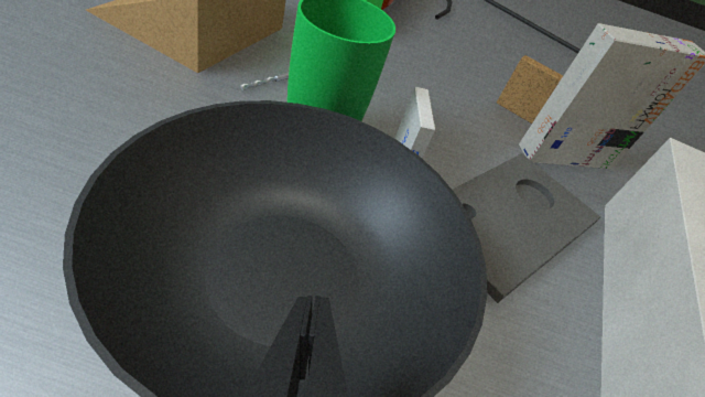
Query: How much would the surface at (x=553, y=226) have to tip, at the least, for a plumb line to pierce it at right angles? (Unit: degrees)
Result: About 0 degrees
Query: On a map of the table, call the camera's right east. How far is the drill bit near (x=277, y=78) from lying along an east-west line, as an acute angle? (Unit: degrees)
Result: About 42 degrees
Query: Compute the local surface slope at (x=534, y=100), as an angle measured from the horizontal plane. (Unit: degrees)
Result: About 90 degrees
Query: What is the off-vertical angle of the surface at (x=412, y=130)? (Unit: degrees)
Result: About 1 degree
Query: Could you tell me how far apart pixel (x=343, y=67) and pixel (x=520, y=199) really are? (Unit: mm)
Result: About 159 mm
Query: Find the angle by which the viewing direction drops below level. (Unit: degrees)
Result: About 45 degrees
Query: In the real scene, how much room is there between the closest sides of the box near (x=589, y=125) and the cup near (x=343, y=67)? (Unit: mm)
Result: About 144 mm
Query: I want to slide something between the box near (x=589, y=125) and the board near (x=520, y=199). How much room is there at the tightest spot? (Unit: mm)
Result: About 8 mm
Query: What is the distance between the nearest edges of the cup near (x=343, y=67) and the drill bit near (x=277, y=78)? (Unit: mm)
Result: About 43 mm
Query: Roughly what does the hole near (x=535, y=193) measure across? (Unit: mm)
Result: About 30 mm
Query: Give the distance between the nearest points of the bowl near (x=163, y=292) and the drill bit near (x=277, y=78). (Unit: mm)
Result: About 85 mm
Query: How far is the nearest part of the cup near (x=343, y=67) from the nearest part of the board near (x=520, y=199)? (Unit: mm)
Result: About 65 mm
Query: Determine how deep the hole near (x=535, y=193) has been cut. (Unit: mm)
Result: About 6 mm
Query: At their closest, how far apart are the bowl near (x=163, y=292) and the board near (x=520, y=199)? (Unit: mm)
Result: About 26 mm
